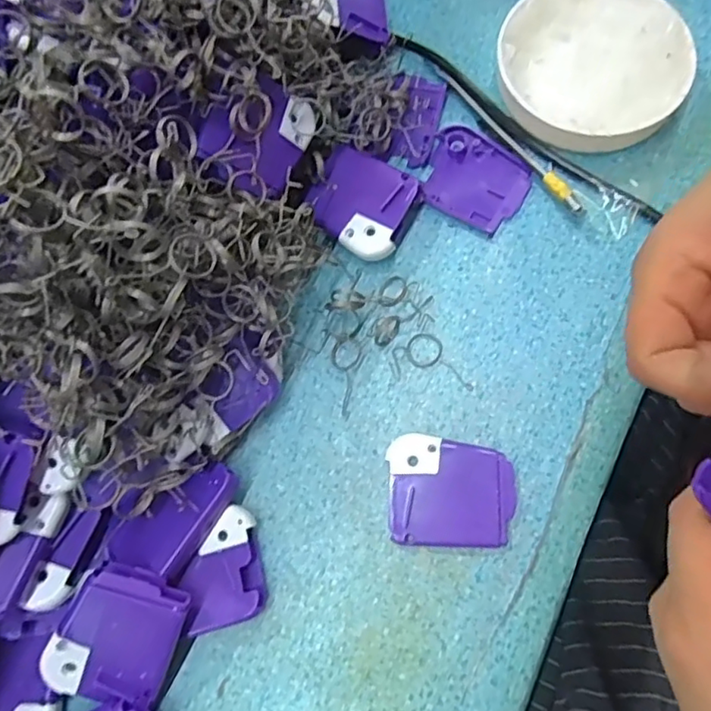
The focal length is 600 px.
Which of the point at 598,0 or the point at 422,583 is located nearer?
the point at 422,583

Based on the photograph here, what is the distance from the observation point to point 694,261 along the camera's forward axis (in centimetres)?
19.4

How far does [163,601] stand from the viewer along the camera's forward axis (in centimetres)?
27.5

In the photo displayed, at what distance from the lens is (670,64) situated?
0.311 m

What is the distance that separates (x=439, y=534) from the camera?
292 mm

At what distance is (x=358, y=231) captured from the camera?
32.2cm

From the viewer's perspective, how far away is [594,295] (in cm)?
31.3

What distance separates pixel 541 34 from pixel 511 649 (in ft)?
1.097

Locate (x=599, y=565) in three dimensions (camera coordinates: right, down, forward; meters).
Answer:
(0.151, 0.128, 0.364)

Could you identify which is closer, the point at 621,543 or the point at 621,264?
the point at 621,264

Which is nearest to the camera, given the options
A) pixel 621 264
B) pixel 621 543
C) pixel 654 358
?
pixel 654 358

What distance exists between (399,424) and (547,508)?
0.084m

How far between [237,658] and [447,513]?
12.1cm

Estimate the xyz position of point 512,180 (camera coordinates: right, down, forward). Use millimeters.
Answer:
(89, -100, 329)

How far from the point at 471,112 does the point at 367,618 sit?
0.924ft

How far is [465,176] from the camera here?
13.20 inches

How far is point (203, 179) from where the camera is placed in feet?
0.925

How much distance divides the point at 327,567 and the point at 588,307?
0.624 ft

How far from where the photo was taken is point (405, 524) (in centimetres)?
29.5

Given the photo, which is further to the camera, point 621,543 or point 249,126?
point 621,543

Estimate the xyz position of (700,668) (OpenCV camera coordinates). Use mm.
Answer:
(102, 92, 175)

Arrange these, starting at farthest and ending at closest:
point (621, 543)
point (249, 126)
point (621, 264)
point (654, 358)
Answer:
point (621, 543) → point (621, 264) → point (249, 126) → point (654, 358)

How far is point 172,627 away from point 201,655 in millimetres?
32
